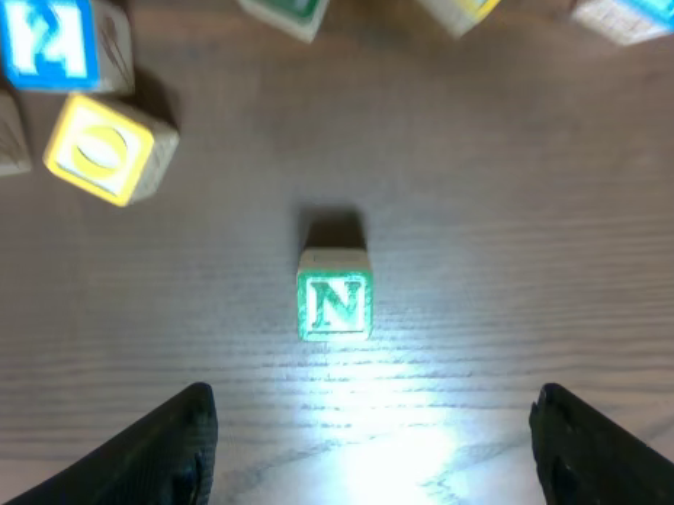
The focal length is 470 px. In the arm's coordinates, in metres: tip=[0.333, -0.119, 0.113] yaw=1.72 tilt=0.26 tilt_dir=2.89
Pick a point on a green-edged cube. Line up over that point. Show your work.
Green-edged cube: at (333, 274)
Spot straight below the gripper: (344, 280)
Offset right in the picture: about -0.005 m
Offset up in the picture: about 0.003 m
Picture right, in the arm's axes = (cos(yaw), sin(yaw)) = (cos(1.72), sin(1.72)) = (-0.149, 0.989)
Picture up, in the arm's axes = (-sin(yaw), cos(yaw)) = (-0.989, -0.149)
Move = offset right * picture right + offset up * picture up = -0.005 * (-0.149, 0.989) + 0.003 * (-0.989, -0.149) = (-0.002, -0.005) m
Target = tip + move = (0.333, -0.119) + (-0.002, -0.005) = (0.331, -0.124) m
Distance to move = sqrt((-0.002)^2 + (-0.005)^2) = 0.005 m
Lined up before moving (within 0.02 m)? 0.005 < 0.02, so yes
